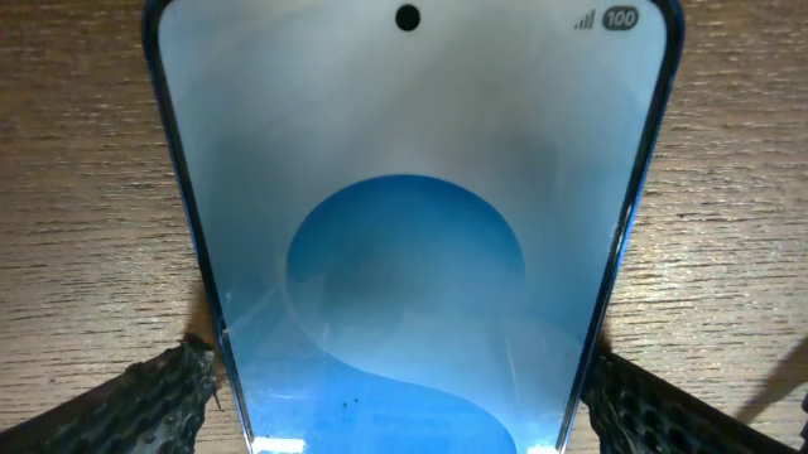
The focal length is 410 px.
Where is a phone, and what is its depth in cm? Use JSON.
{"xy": [410, 139], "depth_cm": 6.6}
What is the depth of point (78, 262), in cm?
8.5
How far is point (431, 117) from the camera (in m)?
0.064
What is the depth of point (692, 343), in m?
0.092
